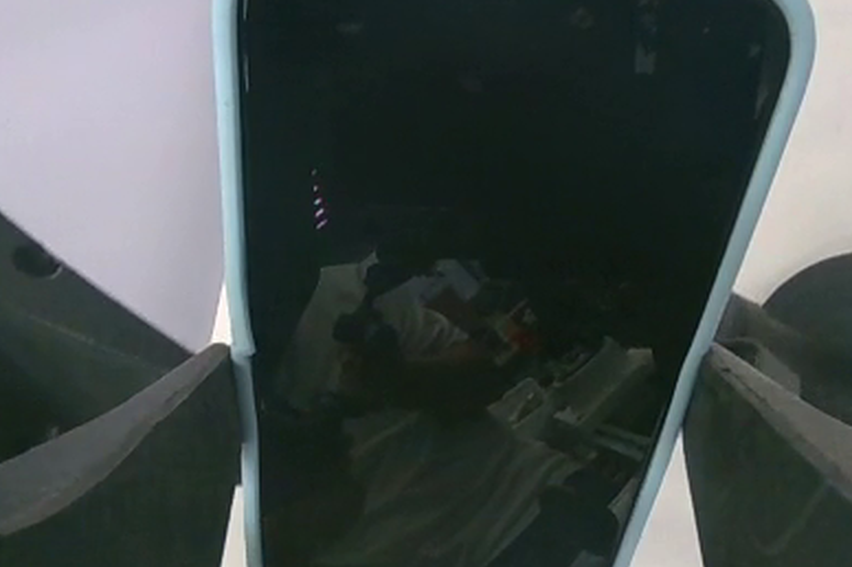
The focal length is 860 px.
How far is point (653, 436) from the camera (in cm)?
14.4
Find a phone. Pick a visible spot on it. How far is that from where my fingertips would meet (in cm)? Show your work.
Where the fingertips would meet: pixel (466, 363), depth ≈ 14.9 cm
Phone: pixel (503, 119), depth ≈ 11.1 cm
Ahead = object depth − fingertip depth = 11.1 − 14.9 = -3.8 cm
Right of the fingertips ≈ 0.5 cm
Down from the fingertips ≈ -3.6 cm
Straight-line distance = √(ahead² + right² + down²) = √((-3.8)² + 0.5² + (-3.6)²) = 5.3 cm
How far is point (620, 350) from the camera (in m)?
0.13
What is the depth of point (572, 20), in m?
0.10
